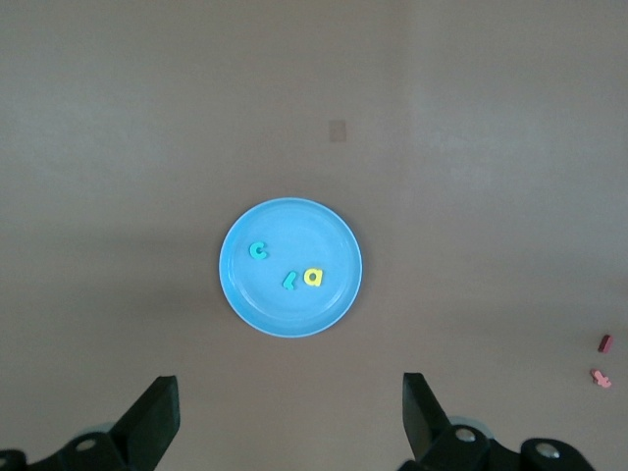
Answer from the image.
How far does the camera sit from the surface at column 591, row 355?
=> 0.581 meters.
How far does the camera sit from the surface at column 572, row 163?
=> 0.539 meters.
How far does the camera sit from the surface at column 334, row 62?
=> 0.513 meters.
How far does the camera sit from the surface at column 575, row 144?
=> 0.535 meters.
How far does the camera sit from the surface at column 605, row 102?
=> 0.527 meters.
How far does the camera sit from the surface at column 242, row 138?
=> 0.525 meters.
